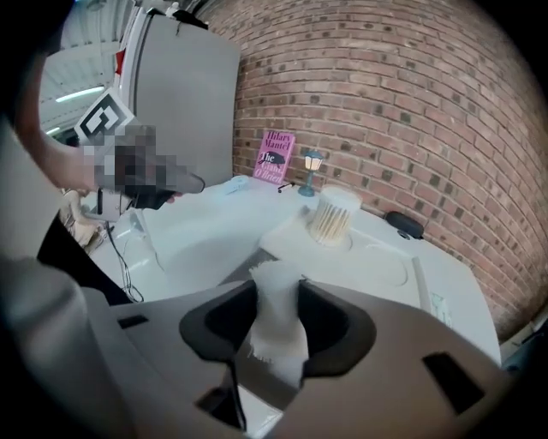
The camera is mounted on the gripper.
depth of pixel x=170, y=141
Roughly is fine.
about 426 millimetres
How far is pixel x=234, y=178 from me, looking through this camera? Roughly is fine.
about 491 millimetres
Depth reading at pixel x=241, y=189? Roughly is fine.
about 495 millimetres
